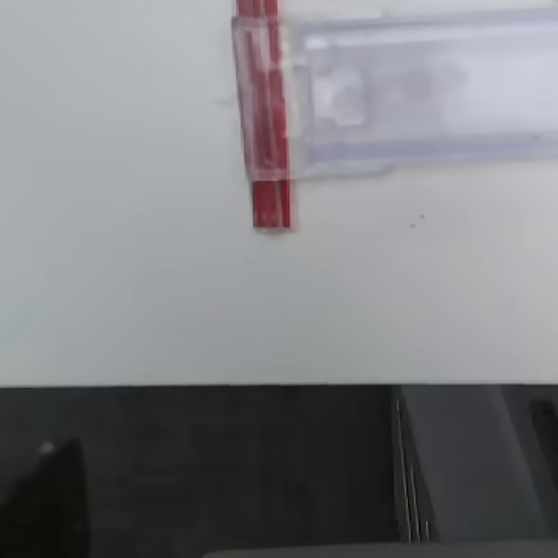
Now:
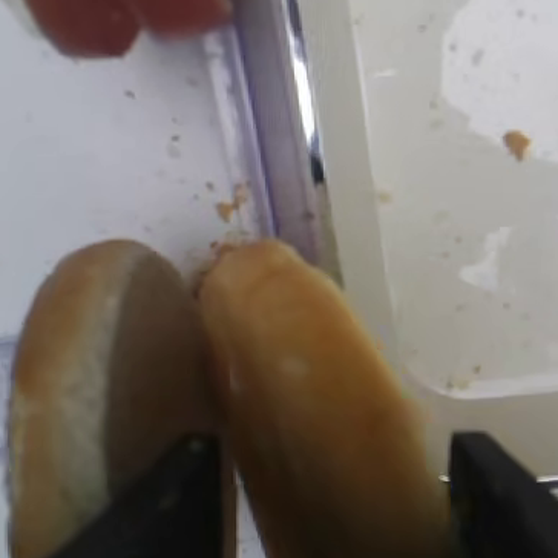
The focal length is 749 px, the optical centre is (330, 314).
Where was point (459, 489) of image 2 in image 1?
on the gripper
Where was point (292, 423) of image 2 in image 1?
out of view
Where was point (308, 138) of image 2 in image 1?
out of view
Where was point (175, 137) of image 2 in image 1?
out of view
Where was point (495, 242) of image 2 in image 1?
out of view
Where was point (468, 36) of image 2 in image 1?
out of view
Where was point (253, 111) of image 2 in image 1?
out of view
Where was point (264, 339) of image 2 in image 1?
out of view
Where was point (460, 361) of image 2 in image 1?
out of view
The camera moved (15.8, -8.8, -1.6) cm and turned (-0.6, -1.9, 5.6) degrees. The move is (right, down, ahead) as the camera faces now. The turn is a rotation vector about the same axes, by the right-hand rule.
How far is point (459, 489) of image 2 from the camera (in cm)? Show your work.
Match in image 1: it moves with the camera, so can't triangulate
Depth by eye ≈ 10.8 cm
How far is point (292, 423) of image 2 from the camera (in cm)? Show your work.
Match in image 1: out of view, so can't triangulate
Depth by eye ≈ 10.0 cm
